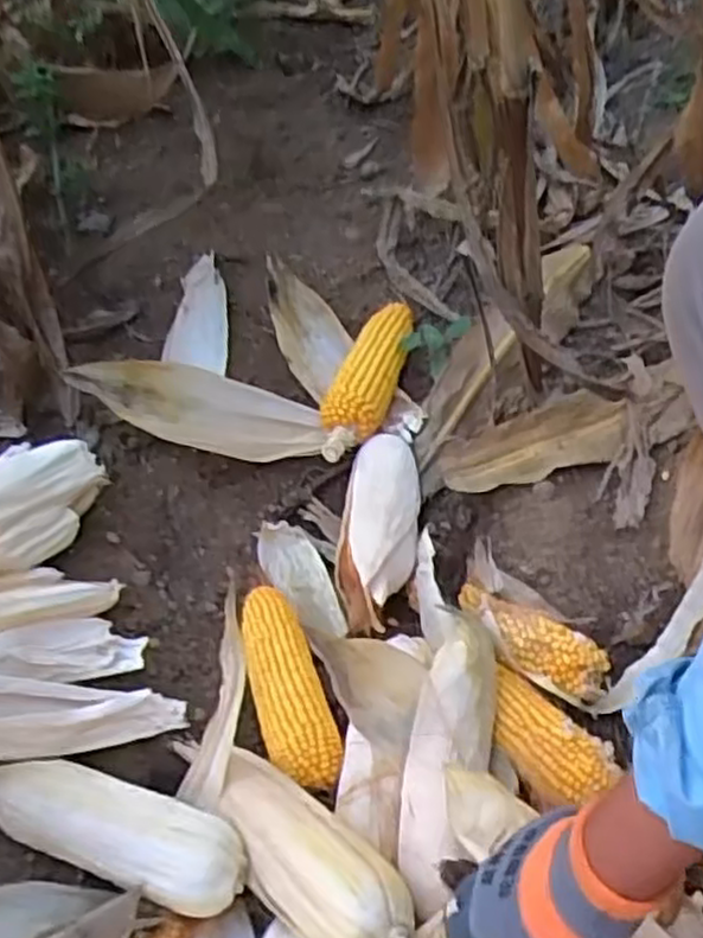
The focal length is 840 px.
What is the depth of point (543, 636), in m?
0.657
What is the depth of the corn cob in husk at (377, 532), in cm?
75.9
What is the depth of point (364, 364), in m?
0.854
